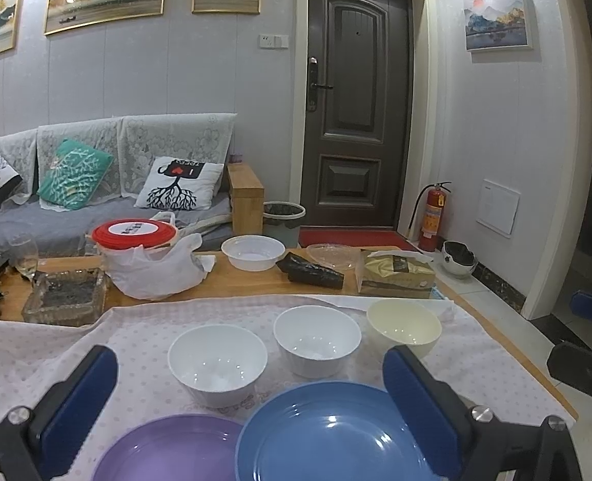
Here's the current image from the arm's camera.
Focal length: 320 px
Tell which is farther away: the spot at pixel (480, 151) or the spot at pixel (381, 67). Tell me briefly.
My answer is the spot at pixel (381, 67).
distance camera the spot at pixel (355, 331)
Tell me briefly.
0.42 m or so.
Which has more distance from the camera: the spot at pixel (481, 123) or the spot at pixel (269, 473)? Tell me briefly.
The spot at pixel (481, 123) is farther.
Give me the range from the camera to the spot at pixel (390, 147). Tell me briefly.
About 2.31 m from the camera.
